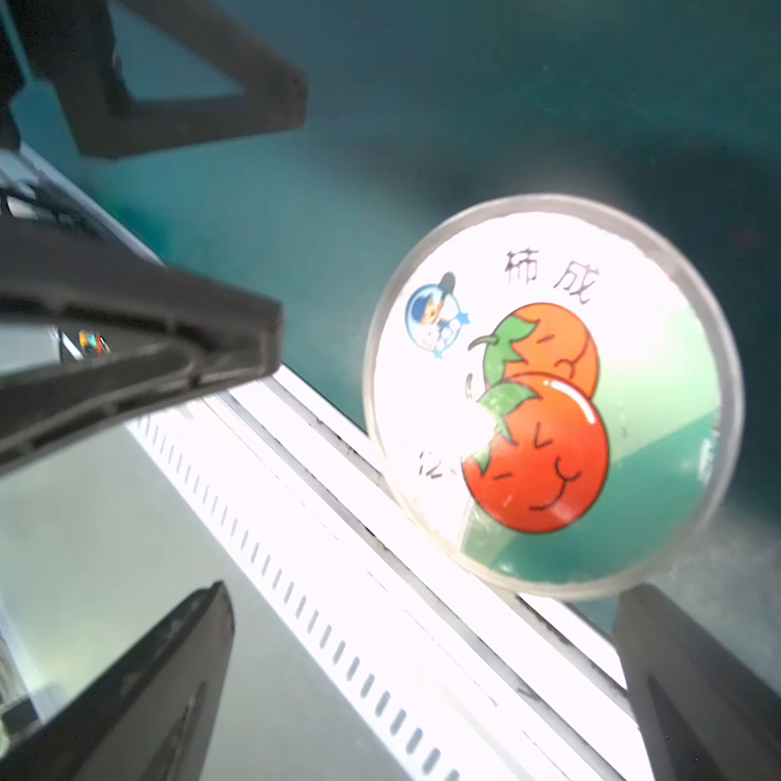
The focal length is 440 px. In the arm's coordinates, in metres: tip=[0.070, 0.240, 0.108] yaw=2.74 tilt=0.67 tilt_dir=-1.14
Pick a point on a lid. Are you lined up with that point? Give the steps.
Lid: pixel (553, 392)
Spot straight below the gripper: (541, 490)
Gap right in the image ≈ 0.023 m
Gap up in the image ≈ 0.046 m
Image right, in the arm's axes = (cos(yaw), sin(yaw)) = (cos(2.74), sin(2.74)) = (-0.920, 0.391)
Image up, in the arm's axes = (-sin(yaw), cos(yaw)) = (-0.391, -0.920)
Move = gap right × image right + gap up × image up = 0.023 × (-0.920, 0.391) + 0.046 × (-0.391, -0.920) = (-0.039, -0.033) m
New position = tip + move = (0.070, 0.240) + (-0.039, -0.033) = (0.031, 0.207) m
Distance to move = √((-0.039)² + (-0.033)²) = 0.051 m
Lined up (within 0.02 m)? 0.051 ≥ 0.02, so no
